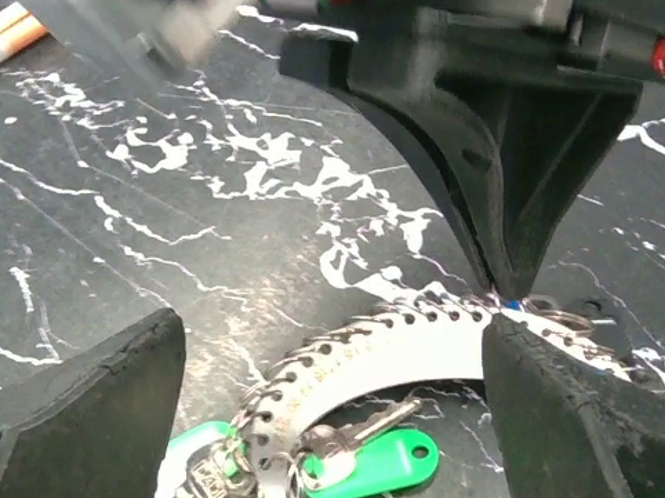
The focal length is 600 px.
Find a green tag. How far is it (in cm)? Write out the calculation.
Position in the image: (398, 458)
Endpoints: (365, 446), (377, 494)
Span in pixels = √((377 - 365)² + (494 - 446)²) = 49 px
Real span ≈ 1.6 cm
Distance from the camera = focal length × real span / span in pixels = 600 × 1.6 / 49 = 19.6 cm
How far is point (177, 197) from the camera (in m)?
0.287
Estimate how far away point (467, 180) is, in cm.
16.4
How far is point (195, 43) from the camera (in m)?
0.092
